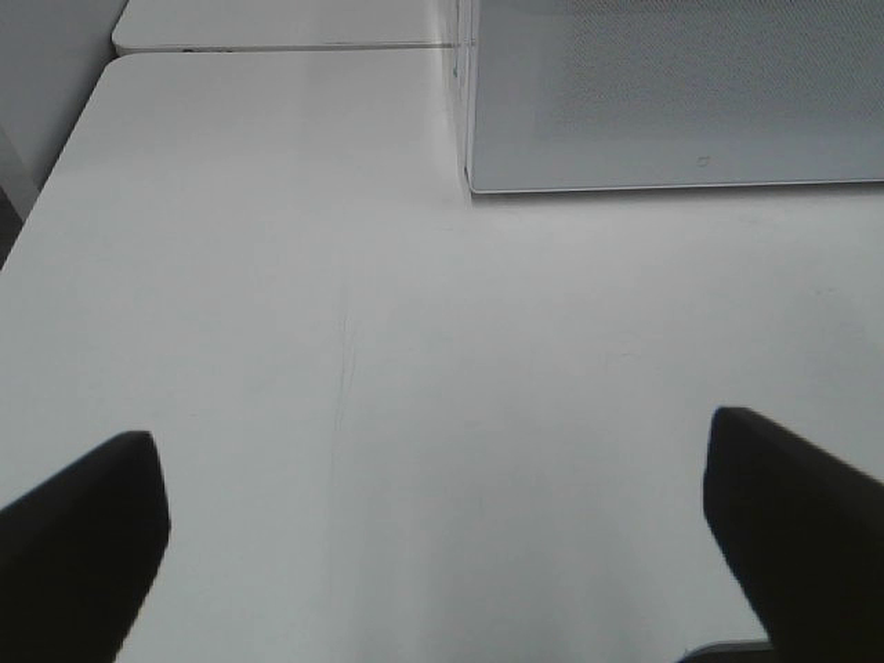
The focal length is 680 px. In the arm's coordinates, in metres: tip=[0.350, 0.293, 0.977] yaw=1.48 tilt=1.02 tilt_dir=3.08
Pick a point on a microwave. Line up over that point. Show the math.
Microwave: at (578, 93)
Going straight down, the gripper lands: below the picture
Gap right in the picture ≈ 0.093 m
Gap up in the picture ≈ 0.361 m
Picture right, in the arm's axes = (cos(yaw), sin(yaw)) = (cos(1.48), sin(1.48)) = (0.091, 0.996)
Picture up, in the arm's axes = (-sin(yaw), cos(yaw)) = (-0.996, 0.091)
Move = gap right × picture right + gap up × picture up = 0.093 × (0.091, 0.996) + 0.361 × (-0.996, 0.091) = (-0.351, 0.125) m
New position = tip + move = (0.350, 0.293) + (-0.351, 0.125) = (-0.001, 0.418) m
Length of the move = √((-0.351)² + 0.125²) = 0.373 m
Lined up before moving (within 0.02 m)? 0.373 ≥ 0.02, so no
